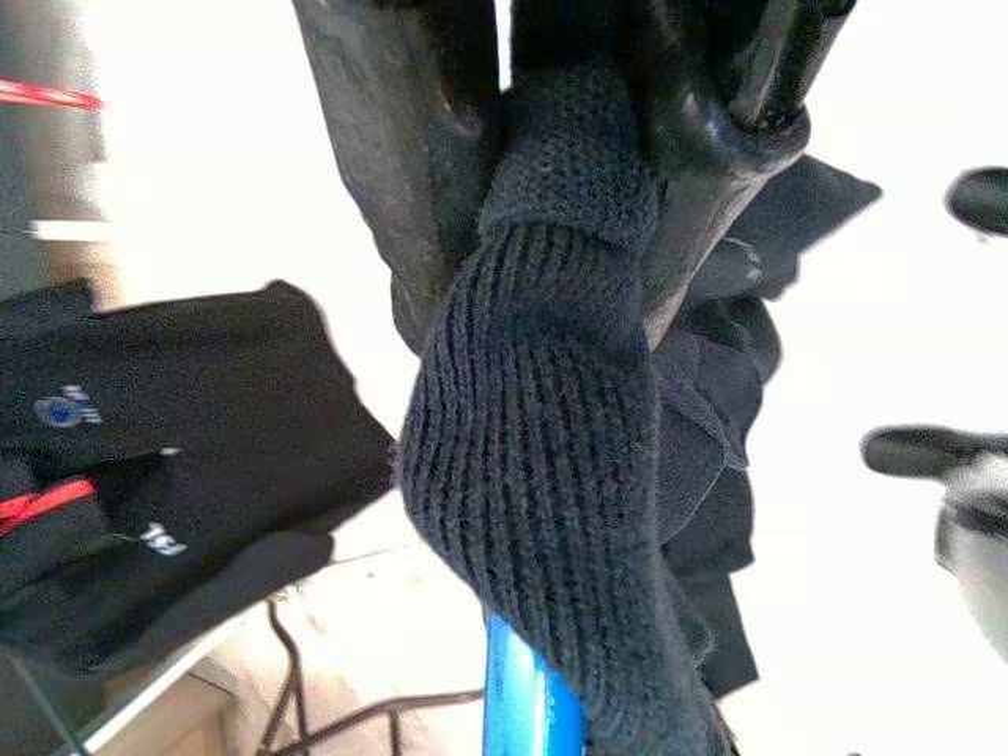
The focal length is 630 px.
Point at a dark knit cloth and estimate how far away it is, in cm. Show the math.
Position in the image: (529, 444)
Opposite edges: (401, 442), (657, 408)
Apparent span = sqrt((657 - 401)^2 + (442 - 408)^2) = 258 px
Real span ≈ 2.4 cm
Distance = focal length * real span / apparent span = 630 * 2.4 / 258 = 5.9 cm
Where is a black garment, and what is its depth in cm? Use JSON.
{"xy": [186, 452], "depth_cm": 70.7}
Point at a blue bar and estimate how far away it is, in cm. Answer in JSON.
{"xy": [533, 717], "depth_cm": 6.6}
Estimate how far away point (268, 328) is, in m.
0.90
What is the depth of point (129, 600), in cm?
59.9
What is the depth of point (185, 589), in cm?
64.2
